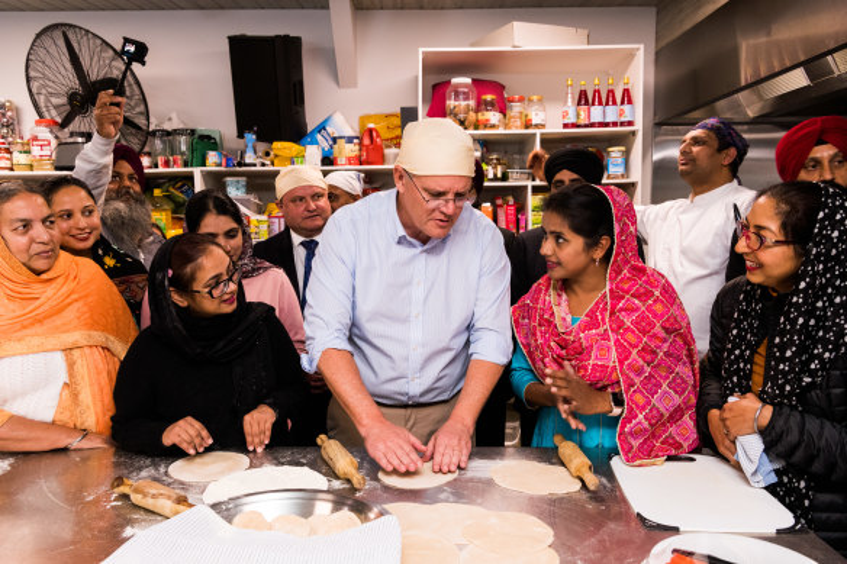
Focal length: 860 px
Operator: Which of these two is further from the camera: the eyeglasses at column 441, row 200, the food container at column 298, row 505?
Robot: the eyeglasses
Operator: Which of these two is further from the camera: the rolling pin at column 153, row 496, the plastic bottle at column 569, row 108?
Robot: the plastic bottle
Operator: Does the glass jar at column 461, row 102 stretch wider than 0.3 m? Return a boolean.
Robot: false
Operator: Verify: width of the plastic bottle at column 569, row 108 > 0.1 m? Return a boolean.
Robot: false
Operator: Let me know the length of the plastic bottle at column 569, row 108. No need to be exact.
Robot: 0.2 m
Operator: How much does the cardboard box measure along its longest side? No need to be exact.
Robot: 0.5 m
